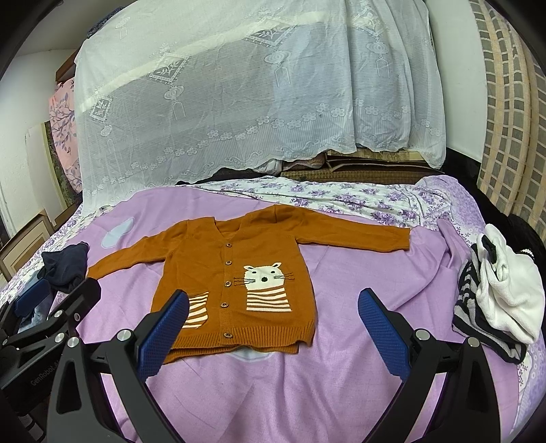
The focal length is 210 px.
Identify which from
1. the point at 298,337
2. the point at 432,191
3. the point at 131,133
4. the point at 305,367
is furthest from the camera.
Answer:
the point at 131,133

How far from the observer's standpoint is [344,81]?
0.58 m

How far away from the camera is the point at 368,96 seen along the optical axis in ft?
1.96

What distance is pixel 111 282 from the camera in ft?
1.26

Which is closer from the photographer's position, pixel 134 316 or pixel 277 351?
pixel 277 351

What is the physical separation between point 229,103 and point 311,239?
64.2 cm

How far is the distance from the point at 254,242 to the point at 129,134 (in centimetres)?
88.8

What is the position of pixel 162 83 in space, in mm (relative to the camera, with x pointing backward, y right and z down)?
(-655, -498, -657)

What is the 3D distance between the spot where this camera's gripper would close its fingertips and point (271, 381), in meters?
0.19

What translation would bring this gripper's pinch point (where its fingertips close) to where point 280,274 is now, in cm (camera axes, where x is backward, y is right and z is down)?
(-26.2, 0.9, 4.5)

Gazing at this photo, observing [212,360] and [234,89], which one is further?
[234,89]

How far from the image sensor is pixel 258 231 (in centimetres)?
51.3

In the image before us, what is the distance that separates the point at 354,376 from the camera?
0.717ft

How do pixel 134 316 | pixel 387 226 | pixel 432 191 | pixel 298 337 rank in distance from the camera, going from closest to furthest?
pixel 298 337 → pixel 134 316 → pixel 387 226 → pixel 432 191

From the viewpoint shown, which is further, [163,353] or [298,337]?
[298,337]

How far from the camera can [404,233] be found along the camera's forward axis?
0.43 meters

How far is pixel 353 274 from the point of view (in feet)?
1.23

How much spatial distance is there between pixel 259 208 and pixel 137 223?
17.40 inches

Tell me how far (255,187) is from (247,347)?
1.840 ft

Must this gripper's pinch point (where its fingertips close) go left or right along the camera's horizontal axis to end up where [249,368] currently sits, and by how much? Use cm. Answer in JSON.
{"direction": "left", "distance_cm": 3.6}

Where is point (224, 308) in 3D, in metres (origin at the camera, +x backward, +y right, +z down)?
(-0.326, -0.084, 0.128)

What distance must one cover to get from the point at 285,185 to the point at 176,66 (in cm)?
73.0

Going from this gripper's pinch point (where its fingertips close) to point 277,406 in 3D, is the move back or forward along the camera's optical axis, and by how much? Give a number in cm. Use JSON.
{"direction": "forward", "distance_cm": 6.6}

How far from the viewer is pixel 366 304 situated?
0.338 ft

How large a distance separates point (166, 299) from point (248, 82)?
2.576ft

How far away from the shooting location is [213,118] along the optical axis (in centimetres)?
75.7

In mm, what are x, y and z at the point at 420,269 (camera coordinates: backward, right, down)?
(-343, 293, 76)
